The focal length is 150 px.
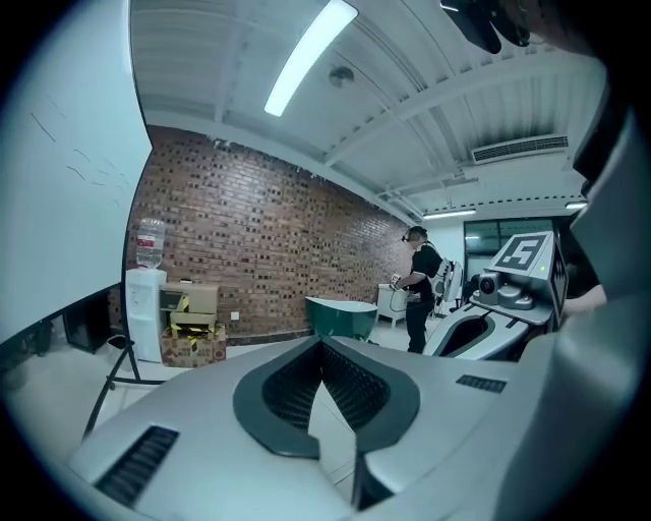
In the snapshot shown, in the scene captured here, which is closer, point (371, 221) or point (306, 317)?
point (306, 317)

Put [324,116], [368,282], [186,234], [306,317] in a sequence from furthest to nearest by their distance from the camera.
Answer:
[368,282], [306,317], [324,116], [186,234]

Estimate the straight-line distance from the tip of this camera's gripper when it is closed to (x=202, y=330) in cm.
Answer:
155.1

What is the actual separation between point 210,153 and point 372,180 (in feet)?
9.37

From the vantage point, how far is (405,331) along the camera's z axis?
8.233 feet

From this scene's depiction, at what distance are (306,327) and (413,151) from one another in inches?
123.64

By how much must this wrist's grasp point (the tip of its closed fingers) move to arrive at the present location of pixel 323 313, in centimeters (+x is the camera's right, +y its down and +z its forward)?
(4.0, 68.2, 167.6)

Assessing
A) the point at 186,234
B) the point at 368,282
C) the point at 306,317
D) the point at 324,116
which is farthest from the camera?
the point at 368,282

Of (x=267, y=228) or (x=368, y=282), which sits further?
(x=368, y=282)

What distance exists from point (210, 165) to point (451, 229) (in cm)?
522.6

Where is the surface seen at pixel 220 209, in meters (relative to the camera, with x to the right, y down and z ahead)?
(-1.133, -0.505, 1.532)

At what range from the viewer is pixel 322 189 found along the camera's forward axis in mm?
2335

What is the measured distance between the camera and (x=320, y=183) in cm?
231.5

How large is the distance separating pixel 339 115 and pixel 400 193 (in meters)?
1.94

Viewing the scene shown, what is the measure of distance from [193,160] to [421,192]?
372.7 centimetres

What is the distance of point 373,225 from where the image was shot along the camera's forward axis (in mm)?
3057

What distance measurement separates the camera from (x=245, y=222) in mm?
1704

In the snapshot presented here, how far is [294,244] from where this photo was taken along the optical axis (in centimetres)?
207.0

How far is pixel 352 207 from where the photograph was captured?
2.71 meters

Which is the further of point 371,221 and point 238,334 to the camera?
point 371,221

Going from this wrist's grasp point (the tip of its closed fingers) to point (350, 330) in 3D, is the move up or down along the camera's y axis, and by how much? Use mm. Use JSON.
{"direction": "down", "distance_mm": 903}

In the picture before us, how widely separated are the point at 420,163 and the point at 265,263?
2.88m

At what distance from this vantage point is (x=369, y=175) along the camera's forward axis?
2.75 metres

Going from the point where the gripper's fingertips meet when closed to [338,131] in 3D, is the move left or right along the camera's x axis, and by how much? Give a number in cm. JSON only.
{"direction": "right", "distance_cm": 25.0}

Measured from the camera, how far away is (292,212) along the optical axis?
80.57 inches

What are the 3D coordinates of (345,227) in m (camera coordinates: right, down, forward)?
(0.436, -0.451, 2.602)

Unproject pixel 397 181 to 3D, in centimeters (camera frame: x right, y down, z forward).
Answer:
(156.7, -146.1, 275.9)
